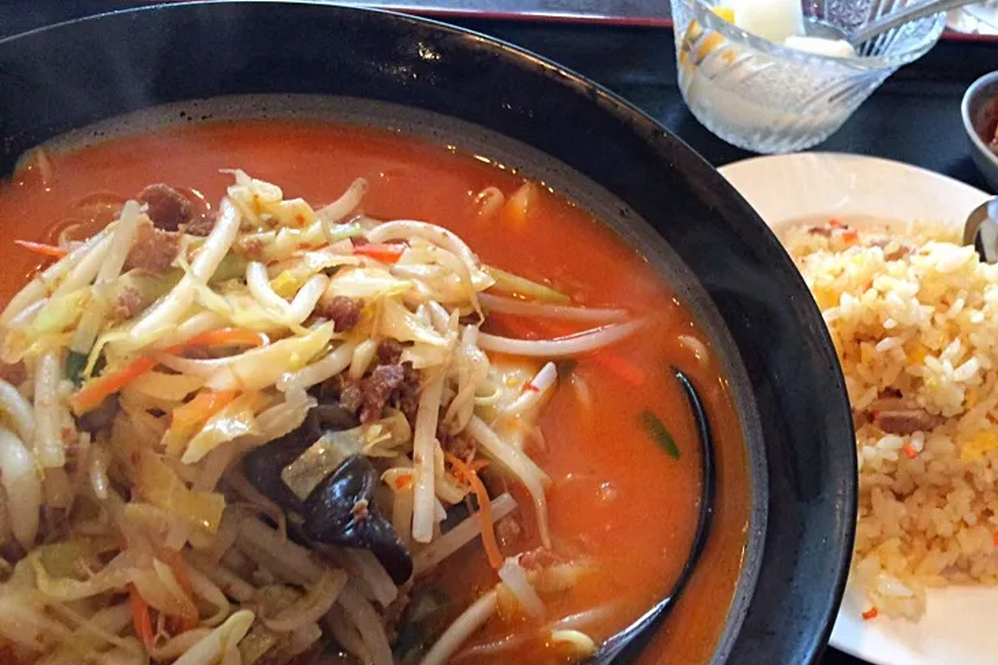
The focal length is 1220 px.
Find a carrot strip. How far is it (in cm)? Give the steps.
Location: (149, 362)
Endpoints: (70, 400), (261, 332)
Apparent size = sqrt((261 - 70)**2 + (400 - 332)**2) = 203 px
Physical size ~ 5.4 cm
Distance from the camera = focal length * physical size / apparent size = 1220 * 5.4 / 203 = 32.5 cm
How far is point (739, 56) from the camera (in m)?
0.491
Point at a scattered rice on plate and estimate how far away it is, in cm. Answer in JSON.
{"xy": [972, 411], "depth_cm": 44.3}
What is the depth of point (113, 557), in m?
0.315
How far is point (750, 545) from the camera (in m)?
0.351
